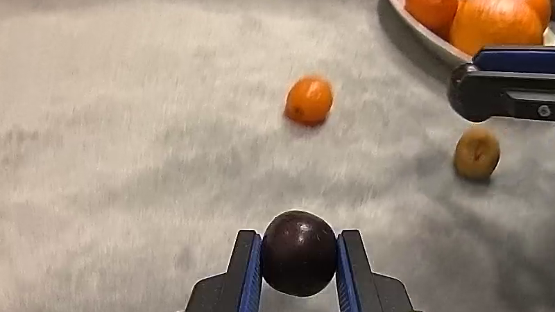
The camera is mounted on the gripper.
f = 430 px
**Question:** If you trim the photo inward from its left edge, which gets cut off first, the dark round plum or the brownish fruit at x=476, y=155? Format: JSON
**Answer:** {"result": "the dark round plum"}

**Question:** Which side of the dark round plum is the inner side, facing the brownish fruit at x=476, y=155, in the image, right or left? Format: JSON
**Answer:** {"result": "right"}

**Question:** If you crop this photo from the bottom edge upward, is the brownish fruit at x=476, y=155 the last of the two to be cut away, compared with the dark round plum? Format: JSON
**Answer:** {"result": "yes"}

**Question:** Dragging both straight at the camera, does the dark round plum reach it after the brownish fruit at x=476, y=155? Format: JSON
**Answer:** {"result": "no"}

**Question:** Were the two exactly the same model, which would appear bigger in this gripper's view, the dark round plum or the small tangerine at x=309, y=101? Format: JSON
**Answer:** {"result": "the dark round plum"}

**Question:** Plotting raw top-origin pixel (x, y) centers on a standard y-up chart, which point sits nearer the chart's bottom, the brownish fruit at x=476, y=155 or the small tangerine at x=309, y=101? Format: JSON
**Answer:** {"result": "the small tangerine"}

